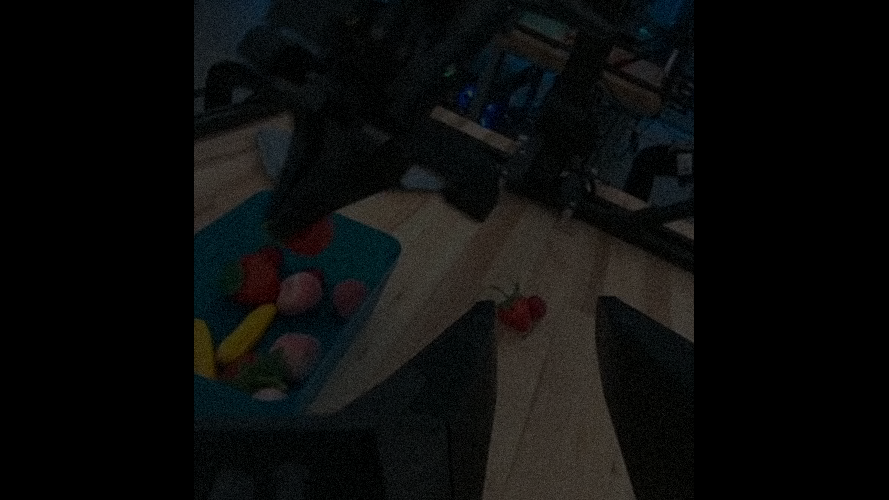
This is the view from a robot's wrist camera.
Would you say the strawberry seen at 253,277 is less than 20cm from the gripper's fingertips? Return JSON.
{"result": false}
